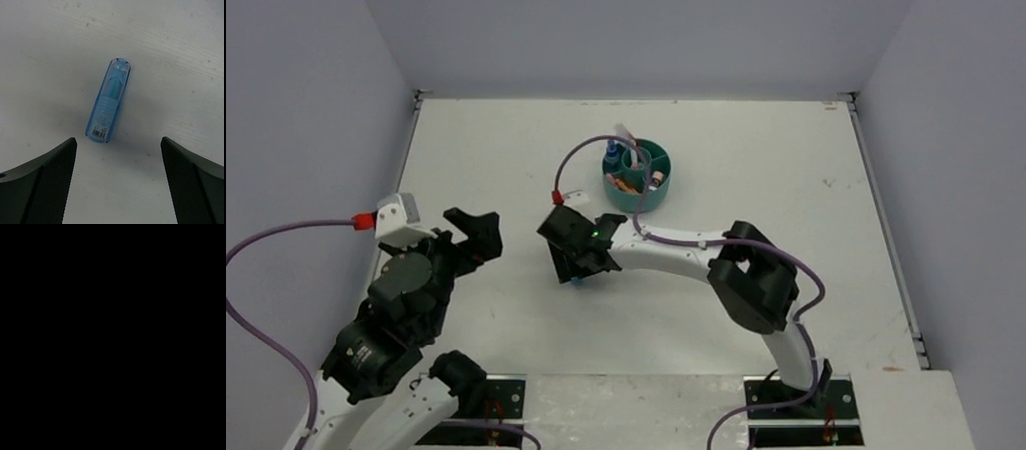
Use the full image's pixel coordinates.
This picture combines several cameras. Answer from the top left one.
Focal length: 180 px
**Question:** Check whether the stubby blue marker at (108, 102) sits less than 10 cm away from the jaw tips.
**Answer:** Yes

